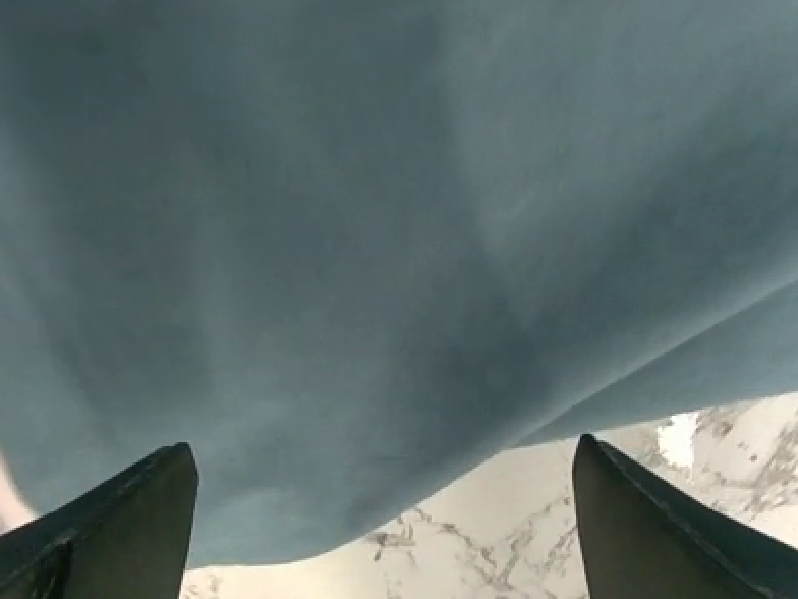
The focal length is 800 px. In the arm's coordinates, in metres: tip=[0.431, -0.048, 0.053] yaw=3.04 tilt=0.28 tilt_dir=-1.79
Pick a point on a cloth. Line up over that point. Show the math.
Cloth: pixel (357, 184)
Spot straight below the gripper: (374, 333)
Gap right in the image: about -0.003 m
Gap up in the image: about 0.037 m
Image right, in the arm's axes = (cos(yaw), sin(yaw)) = (cos(3.04), sin(3.04)) = (-0.995, 0.101)
Image up, in the arm's axes = (-sin(yaw), cos(yaw)) = (-0.101, -0.995)
Move = gap right * image right + gap up * image up = -0.003 * (-0.995, 0.101) + 0.037 * (-0.101, -0.995) = (-0.001, -0.037) m
Target = tip + move = (0.431, -0.048) + (-0.001, -0.037) = (0.430, -0.085) m
Length of the move = sqrt((-0.001)^2 + (-0.037)^2) = 0.037 m
Already lined up (within 0.02 m)? 0.037 >= 0.02, so no
